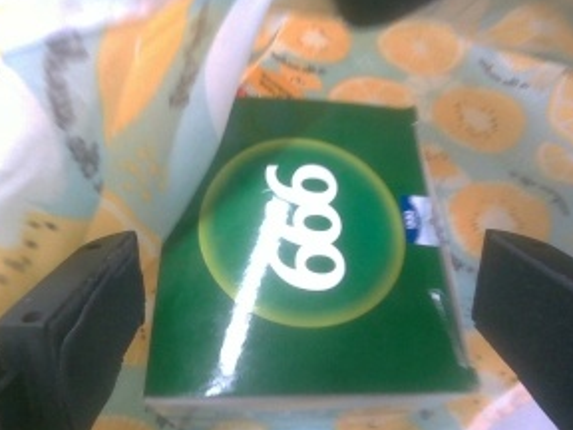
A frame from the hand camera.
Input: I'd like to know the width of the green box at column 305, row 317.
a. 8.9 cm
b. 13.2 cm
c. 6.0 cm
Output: c
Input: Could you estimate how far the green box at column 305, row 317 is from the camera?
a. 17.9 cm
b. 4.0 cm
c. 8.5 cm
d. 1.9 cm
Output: c
